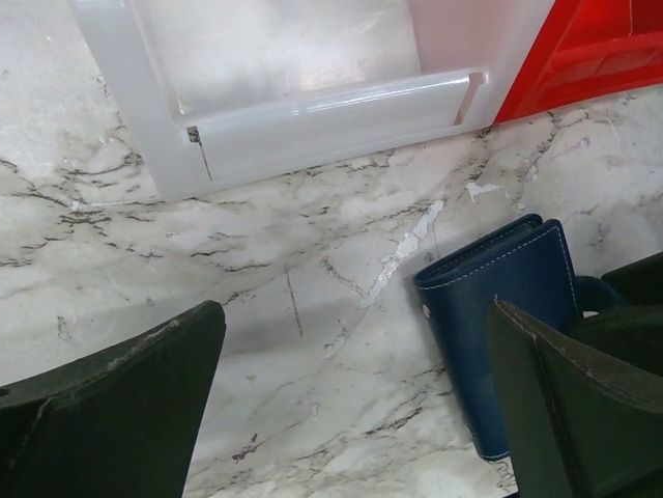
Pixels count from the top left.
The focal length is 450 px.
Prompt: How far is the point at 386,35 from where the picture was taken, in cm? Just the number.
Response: 18

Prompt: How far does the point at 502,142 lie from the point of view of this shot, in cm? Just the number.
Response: 20

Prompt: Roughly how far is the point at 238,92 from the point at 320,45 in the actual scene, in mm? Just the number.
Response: 37

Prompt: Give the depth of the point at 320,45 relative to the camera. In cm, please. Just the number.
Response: 17

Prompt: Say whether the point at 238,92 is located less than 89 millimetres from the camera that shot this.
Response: No

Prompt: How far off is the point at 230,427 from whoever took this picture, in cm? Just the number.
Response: 19

